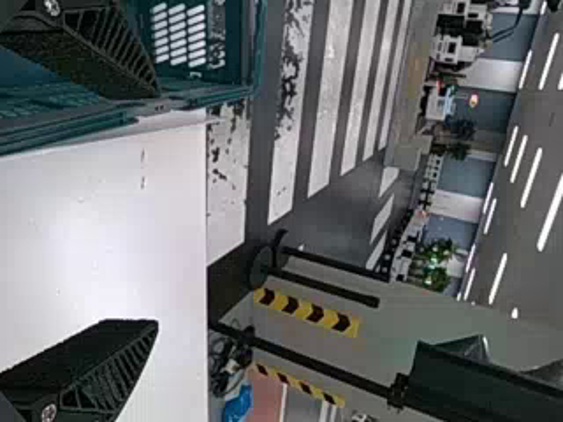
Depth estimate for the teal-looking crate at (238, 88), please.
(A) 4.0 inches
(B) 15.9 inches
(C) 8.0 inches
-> (B)
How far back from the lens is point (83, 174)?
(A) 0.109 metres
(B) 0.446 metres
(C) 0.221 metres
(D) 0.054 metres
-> (B)
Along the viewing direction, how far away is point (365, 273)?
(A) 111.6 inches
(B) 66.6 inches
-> (A)
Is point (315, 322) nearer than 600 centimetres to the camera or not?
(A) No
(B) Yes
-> (B)
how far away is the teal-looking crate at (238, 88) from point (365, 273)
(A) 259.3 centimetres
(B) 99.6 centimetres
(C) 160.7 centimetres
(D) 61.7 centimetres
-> (A)
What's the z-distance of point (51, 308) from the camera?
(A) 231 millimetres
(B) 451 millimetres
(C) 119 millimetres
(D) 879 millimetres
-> (B)
